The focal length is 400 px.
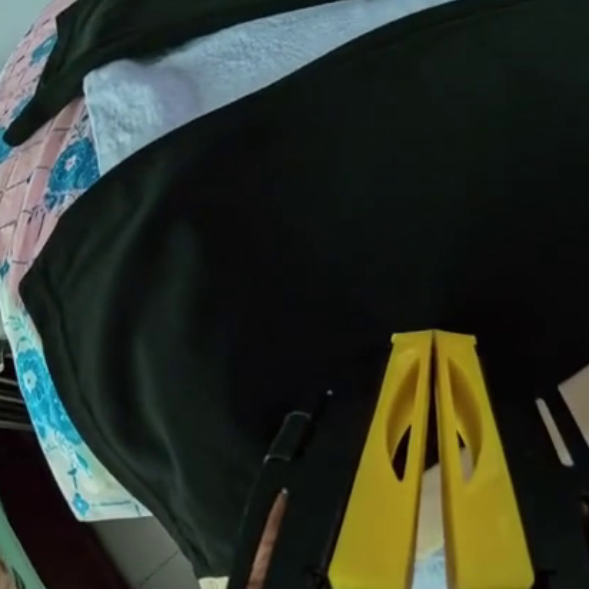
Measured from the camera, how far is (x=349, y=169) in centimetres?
25.1

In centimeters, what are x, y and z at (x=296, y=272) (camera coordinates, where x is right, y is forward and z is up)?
(0.1, 24.1, 1.3)

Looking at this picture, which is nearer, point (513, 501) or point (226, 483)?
point (513, 501)

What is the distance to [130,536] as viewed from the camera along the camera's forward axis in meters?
1.265

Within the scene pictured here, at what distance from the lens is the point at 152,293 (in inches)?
10.47

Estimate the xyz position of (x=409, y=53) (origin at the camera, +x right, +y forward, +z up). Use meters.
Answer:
(0.073, 0.270, 0.185)

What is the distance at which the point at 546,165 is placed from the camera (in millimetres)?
213

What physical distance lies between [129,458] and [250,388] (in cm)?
11.1

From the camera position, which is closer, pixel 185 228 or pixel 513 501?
pixel 513 501

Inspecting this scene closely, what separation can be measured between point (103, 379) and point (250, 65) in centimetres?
28.4

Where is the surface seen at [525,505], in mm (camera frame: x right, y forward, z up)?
(41, 59, -40)

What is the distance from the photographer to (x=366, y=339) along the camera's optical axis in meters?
0.217

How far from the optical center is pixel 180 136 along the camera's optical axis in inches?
11.70

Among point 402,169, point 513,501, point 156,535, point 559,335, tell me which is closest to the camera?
point 513,501

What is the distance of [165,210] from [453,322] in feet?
0.673

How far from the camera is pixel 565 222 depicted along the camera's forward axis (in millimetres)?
199

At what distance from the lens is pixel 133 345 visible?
0.865 feet

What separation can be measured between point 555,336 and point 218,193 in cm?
22.8

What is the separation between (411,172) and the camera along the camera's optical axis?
239 mm

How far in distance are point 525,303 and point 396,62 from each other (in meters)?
0.203

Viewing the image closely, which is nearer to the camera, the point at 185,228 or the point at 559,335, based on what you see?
the point at 559,335

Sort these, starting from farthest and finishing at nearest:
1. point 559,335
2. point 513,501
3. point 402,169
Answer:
point 402,169 → point 559,335 → point 513,501

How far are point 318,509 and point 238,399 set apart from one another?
163 mm
